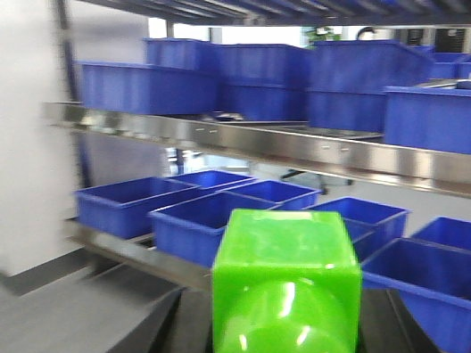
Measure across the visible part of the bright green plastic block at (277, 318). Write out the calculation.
Real span ≈ 3.0 cm
Edge pixels: (212, 318), (359, 320)
Apparent span = √((359 - 212)² + (320 - 318)²) = 147 px
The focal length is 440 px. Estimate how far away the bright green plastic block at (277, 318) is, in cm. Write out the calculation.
Distance = focal length × real span / apparent span = 440 × 3.0 / 147 = 9.0 cm
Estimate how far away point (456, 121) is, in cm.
111.1
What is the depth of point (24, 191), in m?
1.904
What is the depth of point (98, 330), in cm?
195.2
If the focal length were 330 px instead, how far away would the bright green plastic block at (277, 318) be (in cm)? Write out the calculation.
Distance = focal length × real span / apparent span = 330 × 3.0 / 147 = 6.7 cm
